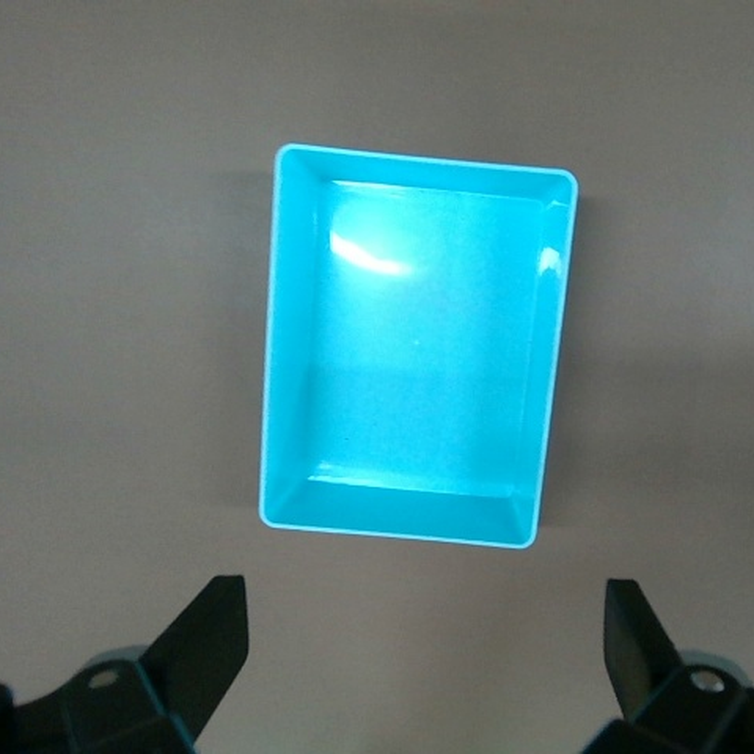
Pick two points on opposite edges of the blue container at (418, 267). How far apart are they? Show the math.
Actual size ≈ 32.7 cm
Edge pixels: (393, 536), (428, 159)
Apparent size = √((428 - 393)² + (536 - 159)²) = 379 px
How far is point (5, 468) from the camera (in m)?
0.615
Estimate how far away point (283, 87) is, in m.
0.565
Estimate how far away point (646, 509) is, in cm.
63.4
